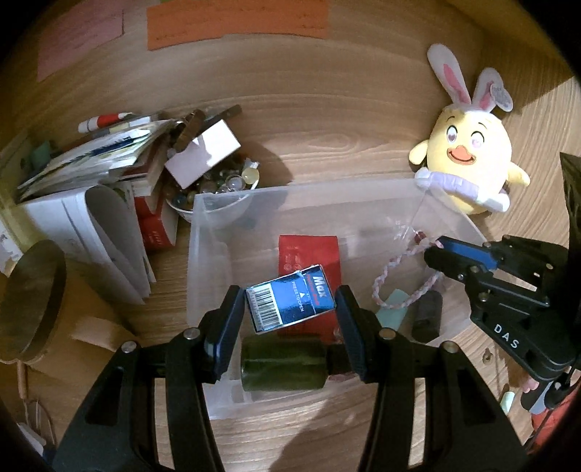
> Which way would you flick the dark tube at (426, 314), right or left from the camera's view, to shrink its gap to the red pouch at (308, 250)? Return JSON.
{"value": "left"}
> Would swinging the camera right bring the small white box at (203, 152) closer to the middle of the image? Return JSON.
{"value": "no"}
